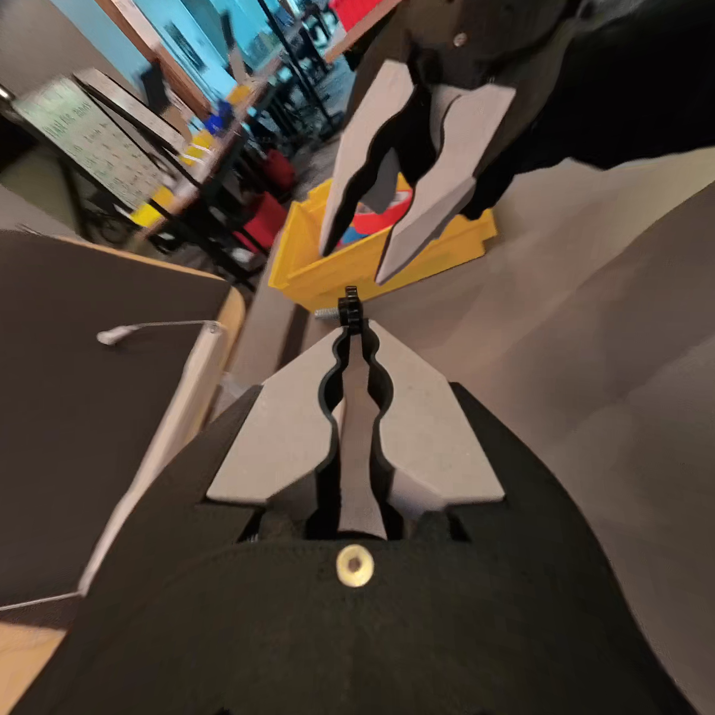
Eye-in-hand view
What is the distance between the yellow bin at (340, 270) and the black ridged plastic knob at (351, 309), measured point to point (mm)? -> 271
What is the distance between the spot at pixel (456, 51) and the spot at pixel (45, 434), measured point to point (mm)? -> 354
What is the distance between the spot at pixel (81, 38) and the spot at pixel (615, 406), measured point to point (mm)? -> 7537
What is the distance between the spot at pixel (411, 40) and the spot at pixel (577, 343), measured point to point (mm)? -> 254
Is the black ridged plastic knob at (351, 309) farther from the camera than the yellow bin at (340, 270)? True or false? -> False
